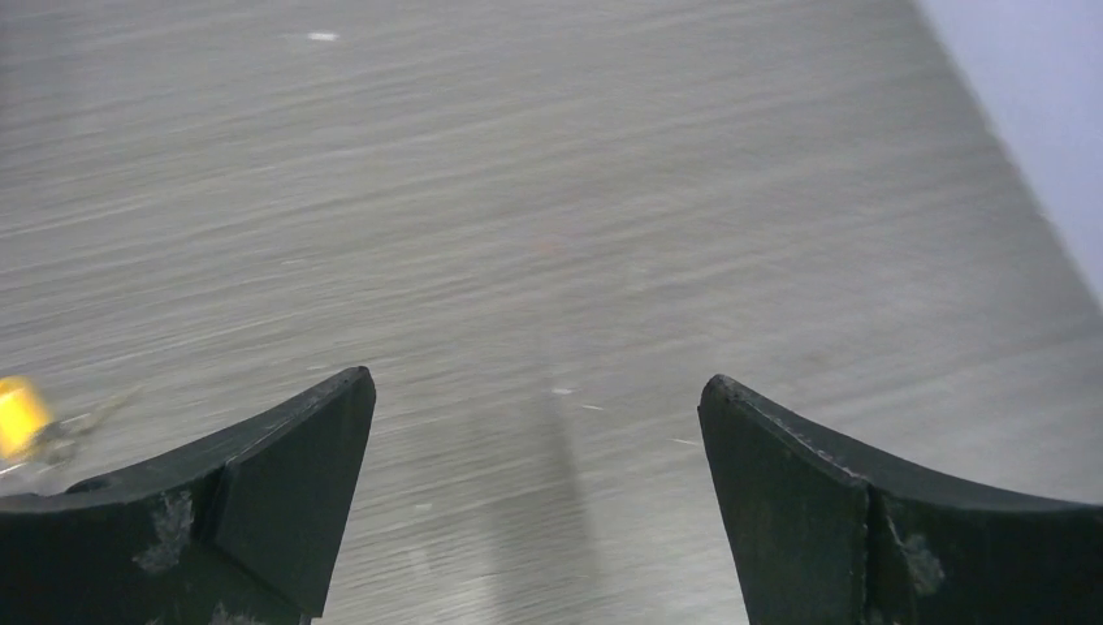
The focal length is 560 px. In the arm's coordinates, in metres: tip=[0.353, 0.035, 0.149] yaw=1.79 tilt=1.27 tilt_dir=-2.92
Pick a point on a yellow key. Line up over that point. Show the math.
Yellow key: pixel (25, 430)
Going straight down, the gripper lands at: (542, 462)
Gap right in the picture ≈ -0.260 m
Gap up in the picture ≈ 0.016 m
Picture right, in the arm's axes = (cos(yaw), sin(yaw)) = (cos(1.79), sin(1.79)) = (-0.217, 0.976)
Picture up, in the arm's axes = (-sin(yaw), cos(yaw)) = (-0.976, -0.217)
Move = gap right × picture right + gap up × picture up = -0.260 × (-0.217, 0.976) + 0.016 × (-0.976, -0.217) = (0.041, -0.257) m
New position = tip + move = (0.353, 0.035) + (0.041, -0.257) = (0.394, -0.222) m
Length of the move = √(0.041² + (-0.257)²) = 0.260 m
Lined up before moving (within 0.02 m)? 0.260 ≥ 0.02, so no
